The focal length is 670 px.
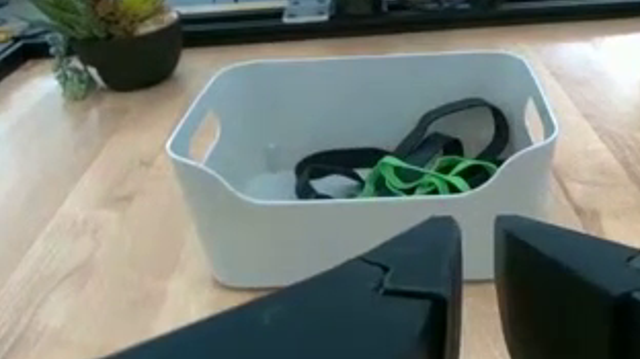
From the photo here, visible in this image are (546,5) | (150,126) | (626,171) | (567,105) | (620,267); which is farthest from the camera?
(546,5)

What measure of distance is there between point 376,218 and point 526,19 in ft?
1.539

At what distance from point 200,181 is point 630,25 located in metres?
0.544

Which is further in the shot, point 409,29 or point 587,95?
point 409,29

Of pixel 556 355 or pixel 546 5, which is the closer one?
pixel 556 355

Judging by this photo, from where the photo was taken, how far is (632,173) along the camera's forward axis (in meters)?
0.419

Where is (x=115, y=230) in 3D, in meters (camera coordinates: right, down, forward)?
(-0.123, 0.030, 0.431)

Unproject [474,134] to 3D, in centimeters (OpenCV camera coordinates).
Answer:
(10.2, -3.0, 42.7)

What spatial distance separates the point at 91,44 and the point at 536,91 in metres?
0.407

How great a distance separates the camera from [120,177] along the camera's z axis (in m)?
0.492

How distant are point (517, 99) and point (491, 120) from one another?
0.028 meters

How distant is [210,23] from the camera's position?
76.2 centimetres

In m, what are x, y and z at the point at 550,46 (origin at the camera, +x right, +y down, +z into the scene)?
(0.232, -0.133, 0.637)

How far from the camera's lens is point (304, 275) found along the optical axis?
35.4 cm

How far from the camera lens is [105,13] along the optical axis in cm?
59.6

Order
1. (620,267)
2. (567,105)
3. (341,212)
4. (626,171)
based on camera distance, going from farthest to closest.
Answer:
1. (567,105)
2. (626,171)
3. (341,212)
4. (620,267)

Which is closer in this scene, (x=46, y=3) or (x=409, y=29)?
(x=46, y=3)

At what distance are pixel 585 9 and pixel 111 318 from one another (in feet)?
1.906

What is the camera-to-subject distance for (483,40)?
674 mm

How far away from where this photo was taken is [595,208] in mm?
390

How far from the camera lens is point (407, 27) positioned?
0.711 m

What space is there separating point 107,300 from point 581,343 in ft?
1.109

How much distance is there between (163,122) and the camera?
56.7cm
